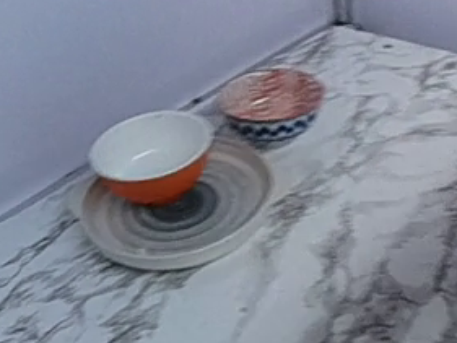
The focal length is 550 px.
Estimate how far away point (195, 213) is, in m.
0.51
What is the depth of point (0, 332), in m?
0.44
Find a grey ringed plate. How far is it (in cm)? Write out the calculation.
Pixel: (197, 230)
Edge pixels: (93, 242), (273, 180)
Span in pixels = sqrt((273 - 93)^2 + (242 - 180)^2) = 190 px
Real span: about 17.7 cm
Depth = focal length * real span / span in pixels = 550 * 17.7 / 190 = 51.2 cm
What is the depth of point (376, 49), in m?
0.76
